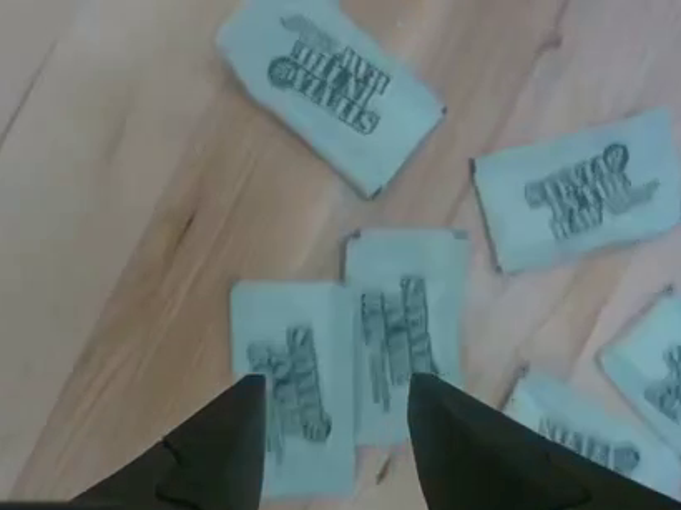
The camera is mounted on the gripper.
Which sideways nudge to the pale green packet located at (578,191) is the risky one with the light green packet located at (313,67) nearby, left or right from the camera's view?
left
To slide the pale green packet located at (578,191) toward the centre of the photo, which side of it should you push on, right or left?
right
